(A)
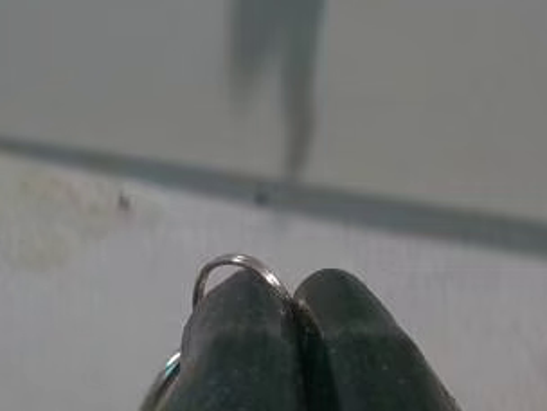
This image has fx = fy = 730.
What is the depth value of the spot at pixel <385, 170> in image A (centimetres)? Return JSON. {"result_cm": 18.6}
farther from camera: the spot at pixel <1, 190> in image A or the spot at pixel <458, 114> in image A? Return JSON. {"result": "spot at pixel <1, 190> in image A"}
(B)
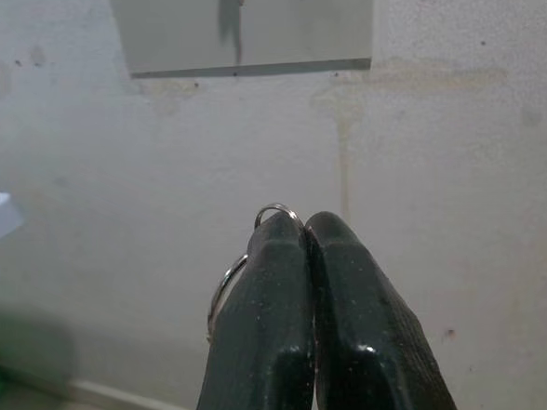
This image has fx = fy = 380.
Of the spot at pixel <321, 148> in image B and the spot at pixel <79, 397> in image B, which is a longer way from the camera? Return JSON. {"result": "spot at pixel <79, 397> in image B"}
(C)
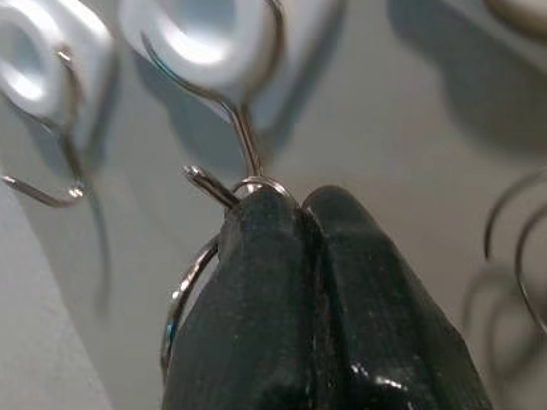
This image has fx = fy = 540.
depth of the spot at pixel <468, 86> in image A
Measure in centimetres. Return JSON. {"result_cm": 16.9}
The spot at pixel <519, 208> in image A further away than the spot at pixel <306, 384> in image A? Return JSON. {"result": true}
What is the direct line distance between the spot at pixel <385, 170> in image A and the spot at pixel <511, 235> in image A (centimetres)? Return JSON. {"result_cm": 3.4}
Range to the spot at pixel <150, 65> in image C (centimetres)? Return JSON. {"result_cm": 11.4}
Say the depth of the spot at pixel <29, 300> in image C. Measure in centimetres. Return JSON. {"result_cm": 21.0}
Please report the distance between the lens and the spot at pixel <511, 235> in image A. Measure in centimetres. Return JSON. {"result_cm": 17.9}
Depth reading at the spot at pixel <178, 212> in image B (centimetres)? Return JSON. {"result_cm": 55.3}
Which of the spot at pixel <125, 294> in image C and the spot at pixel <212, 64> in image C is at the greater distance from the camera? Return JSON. {"result": "spot at pixel <125, 294> in image C"}
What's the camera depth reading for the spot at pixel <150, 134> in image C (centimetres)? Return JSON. {"result_cm": 12.4}
